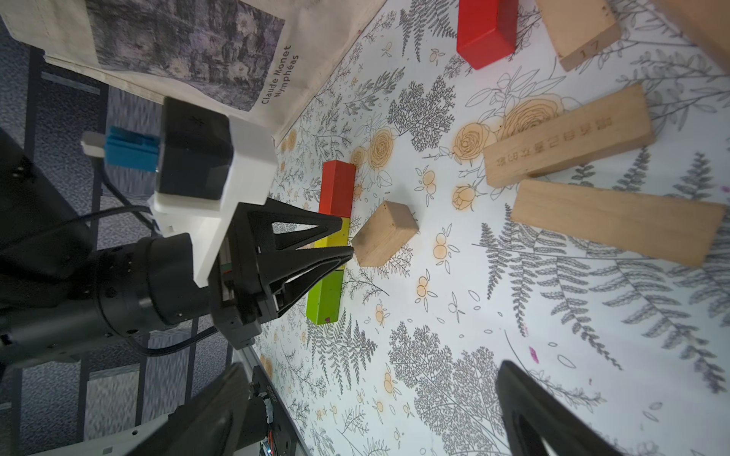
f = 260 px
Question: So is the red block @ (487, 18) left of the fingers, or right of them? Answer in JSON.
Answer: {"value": "right"}

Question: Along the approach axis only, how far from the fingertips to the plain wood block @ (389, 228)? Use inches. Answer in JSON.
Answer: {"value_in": 5.2}

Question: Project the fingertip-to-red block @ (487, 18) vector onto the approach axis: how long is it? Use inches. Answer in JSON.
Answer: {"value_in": 5.5}

